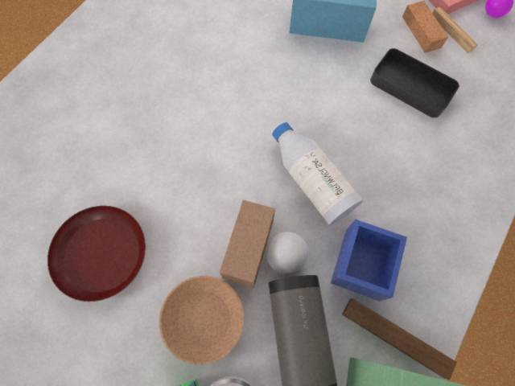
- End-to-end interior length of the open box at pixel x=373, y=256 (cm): 6.7
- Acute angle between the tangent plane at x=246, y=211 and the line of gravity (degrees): 90
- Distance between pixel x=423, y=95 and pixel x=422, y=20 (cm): 13.7
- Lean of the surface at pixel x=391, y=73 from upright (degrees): 90
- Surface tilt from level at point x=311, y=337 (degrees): 12
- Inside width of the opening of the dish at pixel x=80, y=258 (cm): 13.1
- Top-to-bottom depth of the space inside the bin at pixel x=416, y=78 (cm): 2.2
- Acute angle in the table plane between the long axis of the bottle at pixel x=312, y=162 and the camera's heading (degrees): 35
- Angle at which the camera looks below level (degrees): 70
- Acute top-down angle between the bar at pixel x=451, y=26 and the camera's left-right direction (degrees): 58
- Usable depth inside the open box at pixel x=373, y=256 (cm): 4.8
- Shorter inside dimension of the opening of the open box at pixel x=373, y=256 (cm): 5.5
